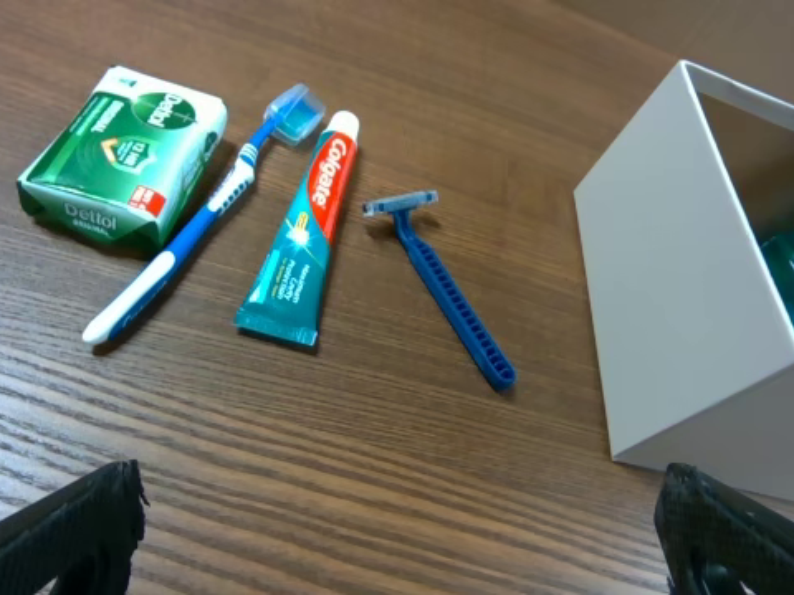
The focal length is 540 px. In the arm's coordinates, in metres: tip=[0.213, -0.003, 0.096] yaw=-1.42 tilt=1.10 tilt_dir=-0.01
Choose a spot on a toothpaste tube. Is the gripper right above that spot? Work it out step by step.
Toothpaste tube: pixel (278, 313)
Going straight down, the gripper lands at: (298, 579)
Error right in the picture ≈ -0.021 m
Error up in the picture ≈ 0.098 m
Picture right, in the arm's axes = (cos(yaw), sin(yaw)) = (cos(-1.42), sin(-1.42)) = (0.150, -0.989)
Picture up, in the arm's axes = (-sin(yaw), cos(yaw)) = (0.989, 0.150)
Move = error right × picture right + error up × picture up = -0.021 × (0.150, -0.989) + 0.098 × (0.989, 0.150) = (0.094, 0.035) m
Target = tip + move = (0.213, -0.003) + (0.094, 0.035) = (0.307, 0.032) m
Length of the move = √(0.094² + 0.035²) = 0.100 m
Lined up (within 0.02 m)? 0.100 ≥ 0.02, so no
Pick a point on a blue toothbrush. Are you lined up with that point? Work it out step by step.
Blue toothbrush: pixel (290, 121)
Going straight down, the gripper lands at: (298, 579)
Error right in the picture ≈ -0.033 m
Error up in the picture ≈ 0.222 m
Picture right, in the arm's axes = (cos(yaw), sin(yaw)) = (cos(-1.42), sin(-1.42)) = (0.150, -0.989)
Picture up, in the arm's axes = (-sin(yaw), cos(yaw)) = (0.989, 0.150)
Move = error right × picture right + error up × picture up = -0.033 × (0.150, -0.989) + 0.222 × (0.989, 0.150) = (0.215, 0.066) m
Target = tip + move = (0.213, -0.003) + (0.215, 0.066) = (0.428, 0.063) m
Length of the move = √(0.215² + 0.066²) = 0.225 m
Lined up (within 0.02 m)? 0.225 ≥ 0.02, so no
